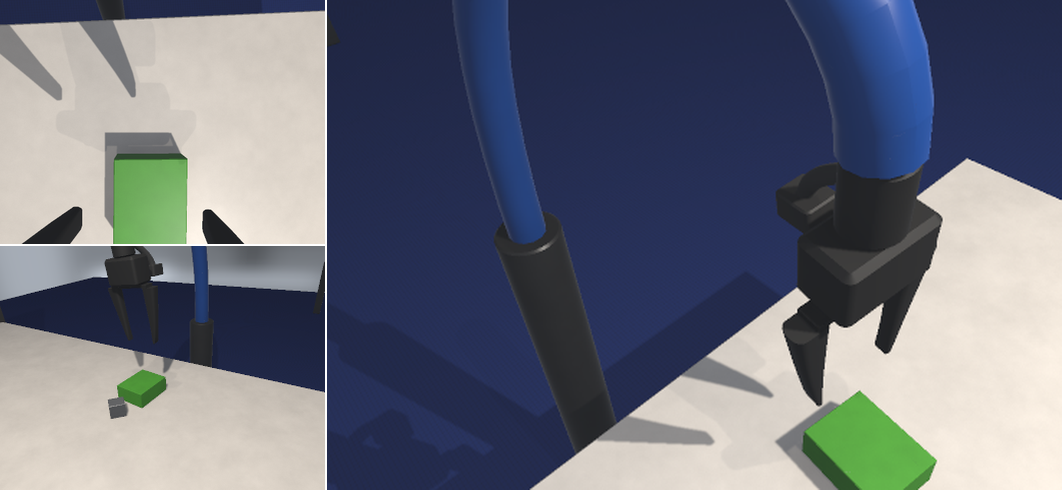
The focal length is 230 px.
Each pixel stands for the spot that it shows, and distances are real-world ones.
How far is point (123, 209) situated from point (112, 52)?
166 millimetres

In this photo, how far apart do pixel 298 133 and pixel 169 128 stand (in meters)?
0.158

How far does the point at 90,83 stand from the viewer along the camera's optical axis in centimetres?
24.8

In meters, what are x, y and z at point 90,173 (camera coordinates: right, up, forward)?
(-0.080, -0.057, 0.250)

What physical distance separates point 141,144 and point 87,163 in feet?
0.208

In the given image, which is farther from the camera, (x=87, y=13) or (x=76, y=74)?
(x=87, y=13)

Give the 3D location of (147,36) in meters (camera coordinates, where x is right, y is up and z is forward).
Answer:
(-0.017, 0.096, 0.254)

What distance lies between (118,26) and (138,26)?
0.85 inches

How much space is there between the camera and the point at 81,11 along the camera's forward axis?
0.936m

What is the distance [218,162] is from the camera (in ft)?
0.868

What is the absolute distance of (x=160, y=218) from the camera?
22.1 centimetres

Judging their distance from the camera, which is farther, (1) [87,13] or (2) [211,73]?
(1) [87,13]

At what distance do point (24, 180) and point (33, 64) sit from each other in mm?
126

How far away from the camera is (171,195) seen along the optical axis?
22.2 cm

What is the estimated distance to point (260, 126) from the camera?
0.885 feet

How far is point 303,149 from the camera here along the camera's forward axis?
0.905 ft

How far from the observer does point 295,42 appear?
0.896ft

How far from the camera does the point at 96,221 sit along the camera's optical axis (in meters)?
0.251

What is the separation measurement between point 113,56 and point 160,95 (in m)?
0.067

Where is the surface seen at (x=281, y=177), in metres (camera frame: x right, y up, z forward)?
(0.144, -0.067, 0.273)
